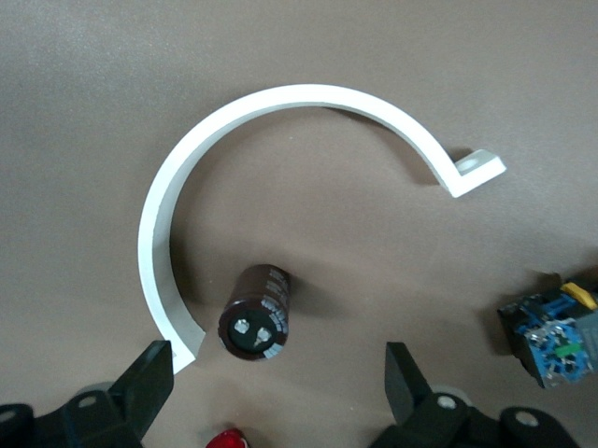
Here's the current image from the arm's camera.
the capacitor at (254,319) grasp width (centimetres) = 2.6
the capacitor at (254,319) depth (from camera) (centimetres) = 15.0
